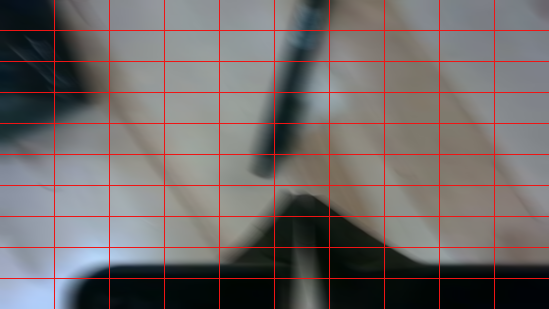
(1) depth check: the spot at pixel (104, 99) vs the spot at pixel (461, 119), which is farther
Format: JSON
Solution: {"estimate": "spot at pixel (104, 99)"}
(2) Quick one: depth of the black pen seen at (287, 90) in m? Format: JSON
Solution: {"estimate_m": 0.137}
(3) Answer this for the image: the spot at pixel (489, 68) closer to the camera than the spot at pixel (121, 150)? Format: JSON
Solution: {"estimate": true}
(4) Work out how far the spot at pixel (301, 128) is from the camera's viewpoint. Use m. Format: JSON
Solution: {"estimate_m": 0.140}
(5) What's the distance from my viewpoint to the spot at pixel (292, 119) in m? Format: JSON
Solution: {"estimate_m": 0.139}
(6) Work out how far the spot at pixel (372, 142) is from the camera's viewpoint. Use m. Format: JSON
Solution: {"estimate_m": 0.134}
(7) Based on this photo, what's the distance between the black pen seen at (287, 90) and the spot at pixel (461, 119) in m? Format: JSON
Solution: {"estimate_m": 0.082}
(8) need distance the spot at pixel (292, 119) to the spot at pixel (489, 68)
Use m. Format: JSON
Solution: {"estimate_m": 0.092}
